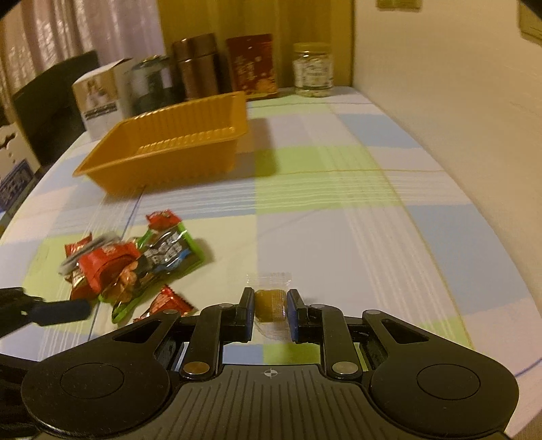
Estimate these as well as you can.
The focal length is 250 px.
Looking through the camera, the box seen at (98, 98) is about 0.45 meters away.
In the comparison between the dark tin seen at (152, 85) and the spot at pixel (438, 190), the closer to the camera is the spot at pixel (438, 190).
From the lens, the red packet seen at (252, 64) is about 0.49 meters away.
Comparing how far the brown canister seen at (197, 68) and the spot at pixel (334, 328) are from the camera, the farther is the brown canister seen at (197, 68).
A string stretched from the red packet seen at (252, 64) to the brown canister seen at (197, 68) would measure 0.13 meters.
